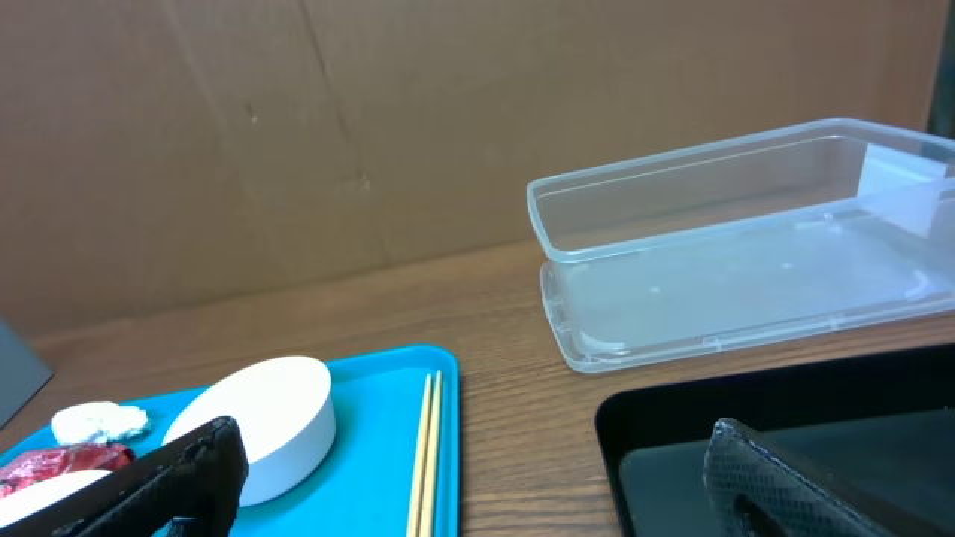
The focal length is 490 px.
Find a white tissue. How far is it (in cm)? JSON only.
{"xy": [100, 422], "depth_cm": 41.8}
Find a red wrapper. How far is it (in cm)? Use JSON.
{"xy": [38, 464], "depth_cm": 38.1}
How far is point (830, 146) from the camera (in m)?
0.462
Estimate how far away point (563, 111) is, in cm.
55.9
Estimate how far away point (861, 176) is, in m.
0.444
